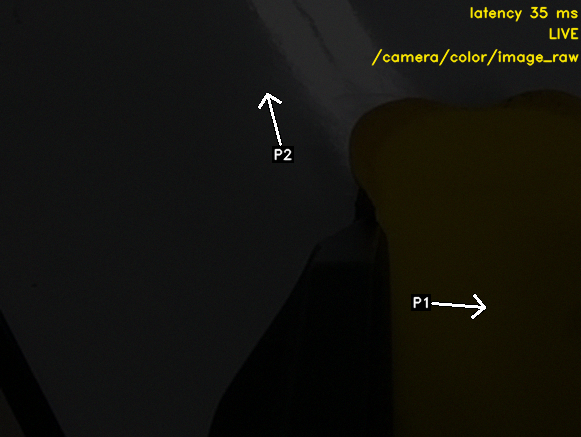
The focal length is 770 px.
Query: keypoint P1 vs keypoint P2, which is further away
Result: Keypoint P2
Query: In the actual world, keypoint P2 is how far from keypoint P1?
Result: 1.8 inches
